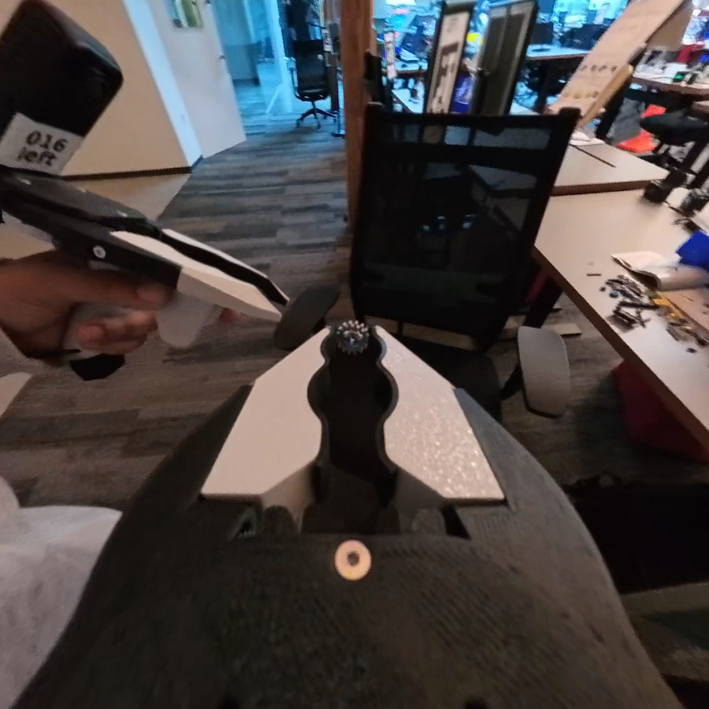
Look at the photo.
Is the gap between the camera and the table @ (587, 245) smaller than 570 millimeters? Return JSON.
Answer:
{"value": false}
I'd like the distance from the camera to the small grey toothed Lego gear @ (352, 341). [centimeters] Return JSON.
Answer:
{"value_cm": 14.9}
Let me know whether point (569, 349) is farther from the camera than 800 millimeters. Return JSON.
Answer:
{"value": true}
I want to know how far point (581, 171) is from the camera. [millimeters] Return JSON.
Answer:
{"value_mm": 1261}
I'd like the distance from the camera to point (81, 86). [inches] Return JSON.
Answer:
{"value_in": 6.3}
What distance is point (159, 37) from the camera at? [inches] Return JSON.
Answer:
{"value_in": 122.8}
